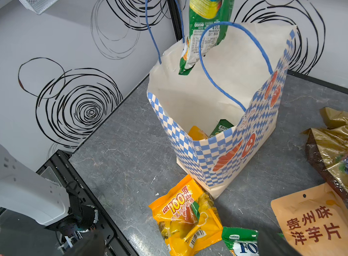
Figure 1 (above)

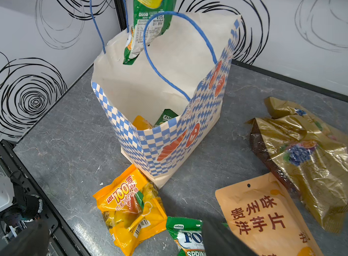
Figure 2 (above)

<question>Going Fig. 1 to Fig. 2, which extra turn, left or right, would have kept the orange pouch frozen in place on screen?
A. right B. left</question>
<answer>B</answer>
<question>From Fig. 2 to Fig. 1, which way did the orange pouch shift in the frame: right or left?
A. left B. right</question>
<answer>B</answer>
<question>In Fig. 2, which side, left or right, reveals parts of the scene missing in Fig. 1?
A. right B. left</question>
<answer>A</answer>
